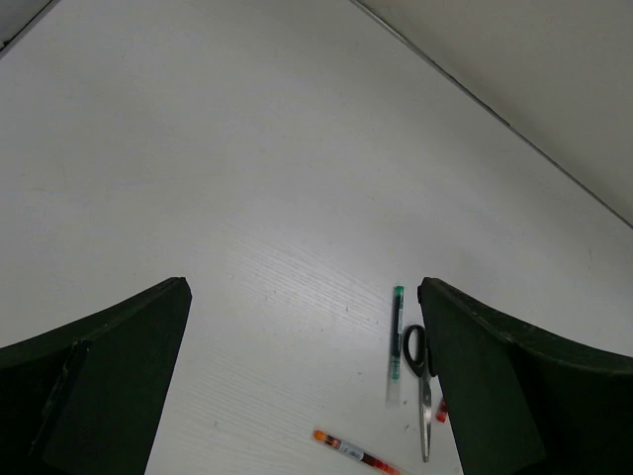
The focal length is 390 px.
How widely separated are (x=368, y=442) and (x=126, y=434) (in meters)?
0.377

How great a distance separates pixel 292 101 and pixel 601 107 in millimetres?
492

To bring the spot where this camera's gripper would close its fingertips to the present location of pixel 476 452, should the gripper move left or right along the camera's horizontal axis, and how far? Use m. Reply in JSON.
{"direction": "right", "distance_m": 0.047}

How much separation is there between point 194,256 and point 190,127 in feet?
0.467

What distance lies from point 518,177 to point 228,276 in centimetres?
50.6

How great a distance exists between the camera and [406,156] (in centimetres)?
54.0

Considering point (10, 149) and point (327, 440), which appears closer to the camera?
point (10, 149)

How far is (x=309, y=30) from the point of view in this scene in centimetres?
51.8

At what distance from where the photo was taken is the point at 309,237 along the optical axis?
44.7 cm

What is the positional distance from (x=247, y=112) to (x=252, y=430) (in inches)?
13.51

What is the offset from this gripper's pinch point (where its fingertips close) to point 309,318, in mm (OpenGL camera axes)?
(-5, -66, -275)

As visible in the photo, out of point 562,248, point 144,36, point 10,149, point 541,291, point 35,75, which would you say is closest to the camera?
point 10,149

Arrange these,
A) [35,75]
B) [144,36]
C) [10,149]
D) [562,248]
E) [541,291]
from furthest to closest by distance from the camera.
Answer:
1. [562,248]
2. [541,291]
3. [144,36]
4. [35,75]
5. [10,149]

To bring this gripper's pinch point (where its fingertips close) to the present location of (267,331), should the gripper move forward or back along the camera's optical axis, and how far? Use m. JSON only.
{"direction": "forward", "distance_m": 0.252}

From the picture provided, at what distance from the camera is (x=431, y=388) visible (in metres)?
0.471

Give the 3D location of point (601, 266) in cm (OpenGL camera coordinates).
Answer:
(50.2, -4.2, -68.0)

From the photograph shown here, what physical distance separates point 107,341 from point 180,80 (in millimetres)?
401

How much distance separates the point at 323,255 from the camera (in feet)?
1.475

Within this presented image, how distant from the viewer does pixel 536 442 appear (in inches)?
2.88

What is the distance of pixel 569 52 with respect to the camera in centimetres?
54.9

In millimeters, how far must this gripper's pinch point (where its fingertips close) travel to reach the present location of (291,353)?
277

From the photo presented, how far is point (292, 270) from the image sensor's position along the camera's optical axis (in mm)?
428

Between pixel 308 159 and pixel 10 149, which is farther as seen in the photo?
pixel 308 159

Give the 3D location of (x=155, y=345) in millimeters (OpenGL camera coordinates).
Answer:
(-50, -32, -119)

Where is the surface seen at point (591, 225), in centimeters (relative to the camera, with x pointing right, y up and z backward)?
(49.5, 3.3, -69.5)

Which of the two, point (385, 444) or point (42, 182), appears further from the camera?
point (385, 444)

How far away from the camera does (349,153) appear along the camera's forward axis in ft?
1.636
